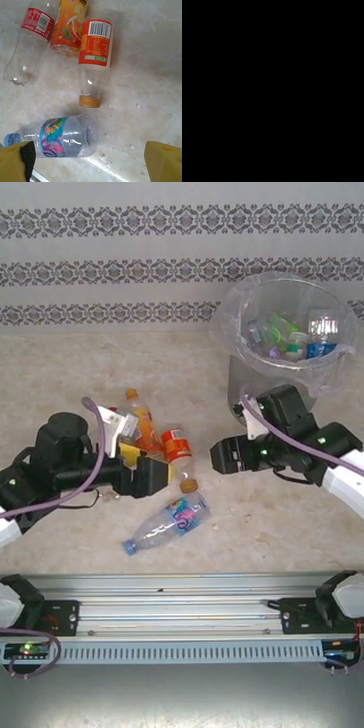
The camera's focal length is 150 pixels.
[request] How much distance separates the camera from the blue-labelled bottle at (58, 136) (inches)?
[reply] That's 9.1 inches.
[request] If you measured from the camera, would the orange juice bottle at (68, 26) or the surface at (1, 123) be closer?
[reply] That would be the orange juice bottle at (68, 26).
[request] How far from the orange juice bottle at (68, 26) is the blue-labelled bottle at (58, 136) (inches)?
[reply] Just about 7.6 inches.
[request] what is distance between the surface at (1, 123) and the surface at (179, 43)
In inches, please.
[reply] Around 16.9 inches.
